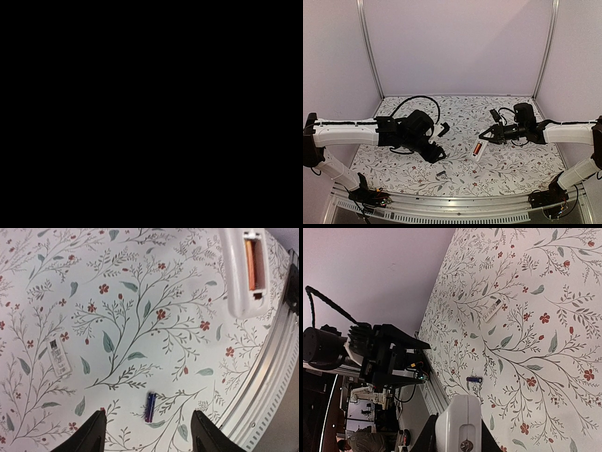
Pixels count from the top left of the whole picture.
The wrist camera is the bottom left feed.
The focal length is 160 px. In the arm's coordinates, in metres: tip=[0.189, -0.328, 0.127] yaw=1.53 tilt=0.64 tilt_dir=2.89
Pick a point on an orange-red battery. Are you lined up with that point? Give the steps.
Orange-red battery: pixel (251, 259)
Going straight down, the gripper lands at: (135, 392)
Error right in the image: about 0.084 m
Error up in the image: about 0.120 m
Image right, in the arm's axes = (cos(yaw), sin(yaw)) = (cos(1.53), sin(1.53)) = (0.041, 0.999)
Image up, in the arm's axes = (-sin(yaw), cos(yaw)) = (-0.999, 0.041)
Move = error right * image right + error up * image up = 0.084 * (0.041, 0.999) + 0.120 * (-0.999, 0.041) = (-0.116, 0.089) m
Goal = tip + move = (0.189, -0.328) + (-0.116, 0.089) = (0.073, -0.239) m
Distance to move = sqrt((-0.116)^2 + 0.089^2) = 0.146 m
Lined up (within 0.02 m)? 0.146 >= 0.02, so no
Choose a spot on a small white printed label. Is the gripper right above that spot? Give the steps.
Small white printed label: pixel (59, 358)
Going straight down, the gripper lands at: (135, 392)
Error right in the image: about -0.109 m
Error up in the image: about 0.044 m
Image right, in the arm's axes = (cos(yaw), sin(yaw)) = (cos(1.53), sin(1.53)) = (0.041, 0.999)
Image up, in the arm's axes = (-sin(yaw), cos(yaw)) = (-0.999, 0.041)
Move = error right * image right + error up * image up = -0.109 * (0.041, 0.999) + 0.044 * (-0.999, 0.041) = (-0.048, -0.107) m
Goal = tip + move = (0.189, -0.328) + (-0.048, -0.107) = (0.141, -0.435) m
Distance to move = sqrt((-0.048)^2 + (-0.107)^2) = 0.117 m
Lined up (within 0.02 m)? 0.117 >= 0.02, so no
